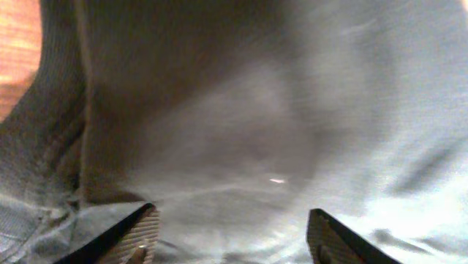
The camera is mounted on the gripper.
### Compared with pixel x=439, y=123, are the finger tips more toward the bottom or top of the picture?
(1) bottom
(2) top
(1) bottom

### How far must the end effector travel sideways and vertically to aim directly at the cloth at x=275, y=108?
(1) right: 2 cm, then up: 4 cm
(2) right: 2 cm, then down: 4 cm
(1) right: 2 cm, then up: 4 cm

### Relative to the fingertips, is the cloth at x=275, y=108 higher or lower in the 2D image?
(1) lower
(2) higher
(2) higher

